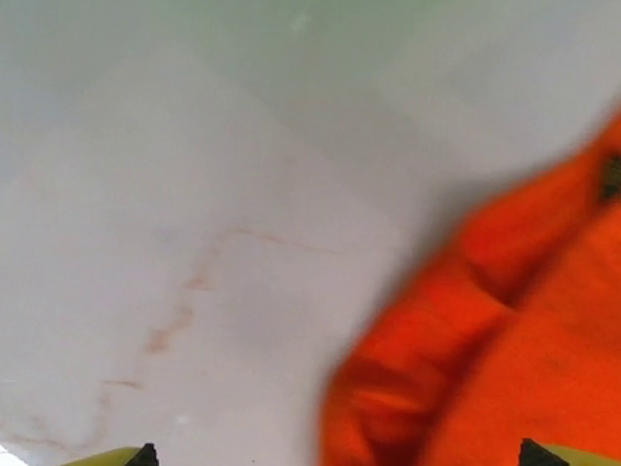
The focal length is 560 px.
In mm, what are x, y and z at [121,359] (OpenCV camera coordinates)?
(-60, 40, 176)

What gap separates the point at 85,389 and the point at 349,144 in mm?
117

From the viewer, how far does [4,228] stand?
171 mm

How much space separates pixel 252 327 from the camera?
18.3 centimetres

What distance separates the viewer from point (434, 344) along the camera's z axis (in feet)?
0.611

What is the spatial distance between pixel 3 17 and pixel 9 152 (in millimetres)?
41

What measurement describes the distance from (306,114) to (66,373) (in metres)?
0.113

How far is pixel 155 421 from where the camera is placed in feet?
0.581

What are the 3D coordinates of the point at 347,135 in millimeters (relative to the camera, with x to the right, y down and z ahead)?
(13, -33, 191)

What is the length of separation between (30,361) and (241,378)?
65mm

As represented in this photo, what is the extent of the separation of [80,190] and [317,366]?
95 mm

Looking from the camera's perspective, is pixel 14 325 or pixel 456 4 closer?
pixel 14 325

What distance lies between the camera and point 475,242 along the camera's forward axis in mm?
191

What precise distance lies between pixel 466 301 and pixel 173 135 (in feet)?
0.367

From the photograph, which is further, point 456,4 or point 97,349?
point 456,4

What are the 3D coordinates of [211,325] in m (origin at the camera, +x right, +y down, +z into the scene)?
(-0.032, 0.031, 0.181)

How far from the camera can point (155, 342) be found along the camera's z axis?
0.583ft

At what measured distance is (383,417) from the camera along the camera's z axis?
18.1 cm

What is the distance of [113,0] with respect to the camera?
179 mm

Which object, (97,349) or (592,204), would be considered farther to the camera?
(592,204)

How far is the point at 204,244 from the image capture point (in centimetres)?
18.1
